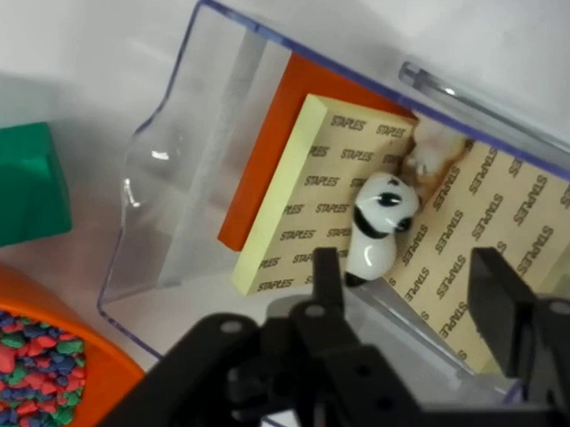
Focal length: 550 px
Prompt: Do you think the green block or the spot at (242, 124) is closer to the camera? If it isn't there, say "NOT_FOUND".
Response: The green block

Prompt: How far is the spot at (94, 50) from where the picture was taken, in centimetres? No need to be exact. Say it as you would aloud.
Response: Nineteen centimetres

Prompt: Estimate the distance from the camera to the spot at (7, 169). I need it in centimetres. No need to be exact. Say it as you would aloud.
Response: Eighteen centimetres

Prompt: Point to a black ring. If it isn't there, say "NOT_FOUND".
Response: NOT_FOUND

